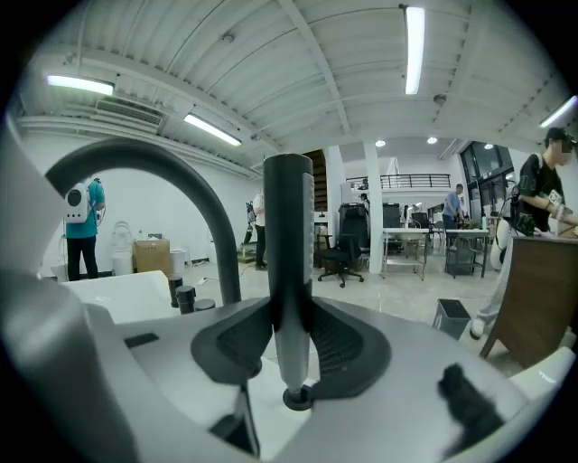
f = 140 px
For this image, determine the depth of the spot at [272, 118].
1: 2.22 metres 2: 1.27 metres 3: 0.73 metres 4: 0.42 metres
1

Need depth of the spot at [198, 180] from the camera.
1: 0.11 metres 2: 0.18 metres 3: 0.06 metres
1

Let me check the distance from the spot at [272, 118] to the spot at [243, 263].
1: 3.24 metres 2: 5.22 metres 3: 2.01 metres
1

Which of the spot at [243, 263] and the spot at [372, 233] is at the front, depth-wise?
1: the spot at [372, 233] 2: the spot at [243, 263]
1

